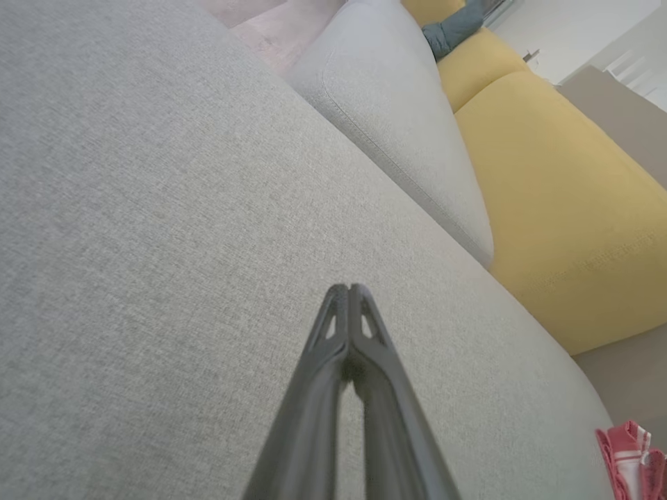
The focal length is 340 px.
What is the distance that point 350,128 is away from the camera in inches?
22.62

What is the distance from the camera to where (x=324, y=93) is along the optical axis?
569 millimetres

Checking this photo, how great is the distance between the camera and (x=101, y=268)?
5.78 inches

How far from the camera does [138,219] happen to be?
16.9 cm

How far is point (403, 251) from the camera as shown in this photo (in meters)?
0.330

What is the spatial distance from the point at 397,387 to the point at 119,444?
11.6cm

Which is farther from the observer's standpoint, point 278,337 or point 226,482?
point 278,337

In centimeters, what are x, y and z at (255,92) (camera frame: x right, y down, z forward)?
(-7.1, -14.3, 31.5)

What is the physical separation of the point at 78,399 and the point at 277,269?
0.374ft

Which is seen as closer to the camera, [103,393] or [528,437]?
[103,393]

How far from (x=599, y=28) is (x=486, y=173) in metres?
1.321

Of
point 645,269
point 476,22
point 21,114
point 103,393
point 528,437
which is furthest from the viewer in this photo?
point 476,22

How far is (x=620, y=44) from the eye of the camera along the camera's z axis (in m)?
1.457

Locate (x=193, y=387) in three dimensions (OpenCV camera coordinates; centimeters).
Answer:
(-6.1, 6.0, 14.7)

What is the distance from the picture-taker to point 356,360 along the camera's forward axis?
0.075 m

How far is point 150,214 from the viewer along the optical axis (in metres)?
0.174

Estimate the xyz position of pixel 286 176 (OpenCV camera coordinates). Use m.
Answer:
(-0.036, -0.057, 0.267)

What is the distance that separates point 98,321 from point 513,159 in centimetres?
111.5

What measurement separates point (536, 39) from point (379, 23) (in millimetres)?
1500

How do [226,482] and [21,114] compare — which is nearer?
[226,482]

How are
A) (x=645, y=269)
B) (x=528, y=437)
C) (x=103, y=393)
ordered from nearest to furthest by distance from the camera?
(x=103, y=393) < (x=528, y=437) < (x=645, y=269)

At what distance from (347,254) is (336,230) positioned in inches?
0.86

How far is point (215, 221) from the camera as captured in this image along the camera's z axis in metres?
0.198
